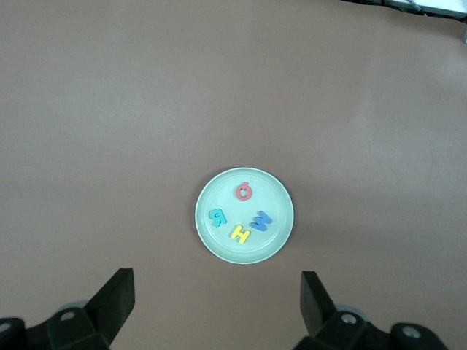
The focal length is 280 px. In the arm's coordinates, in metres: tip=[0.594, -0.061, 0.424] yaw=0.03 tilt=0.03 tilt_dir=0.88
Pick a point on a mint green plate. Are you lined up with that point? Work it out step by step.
Mint green plate: at (270, 198)
Going straight down, the gripper lands at: (226, 195)
Offset right in the picture: about 0.090 m
Offset up in the picture: about -0.009 m
Picture right, in the arm's axes = (cos(yaw), sin(yaw)) = (cos(0.03), sin(0.03)) = (1.000, 0.030)
Picture up, in the arm's axes = (-sin(yaw), cos(yaw)) = (-0.030, 1.000)
Move = offset right * picture right + offset up * picture up = 0.090 * (1.000, 0.030) + (-0.009) * (-0.030, 1.000) = (0.090, -0.006) m
Goal = tip + move = (0.594, -0.061) + (0.090, -0.006) = (0.684, -0.067) m
Distance to move = sqrt(0.090^2 + (-0.006)^2) = 0.090 m
Lined up (within 0.02 m)? 0.090 >= 0.02, so no
